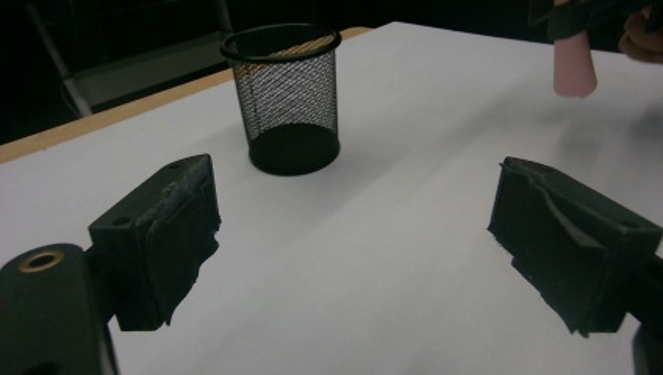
Prompt: How far does the camera sit from the surface at x=258, y=99?
Response: 9.8 in.

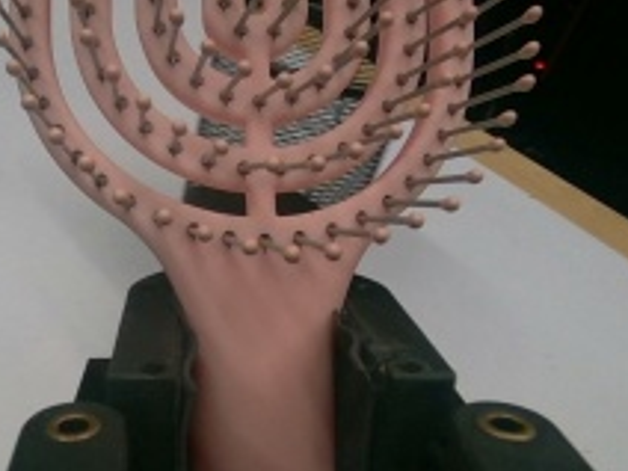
Prompt: How far does the camera sit from the surface at x=13, y=291?
Response: 9.4 in.

